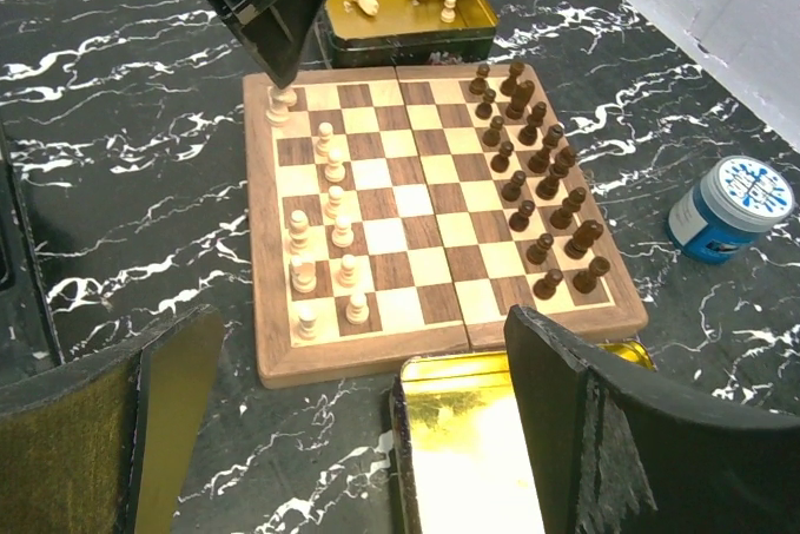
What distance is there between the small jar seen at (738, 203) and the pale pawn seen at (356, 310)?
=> ~306 mm
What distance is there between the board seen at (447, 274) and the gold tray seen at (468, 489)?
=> ~148 mm
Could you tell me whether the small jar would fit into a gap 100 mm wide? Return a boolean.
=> True
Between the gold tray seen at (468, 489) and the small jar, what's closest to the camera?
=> That's the gold tray.
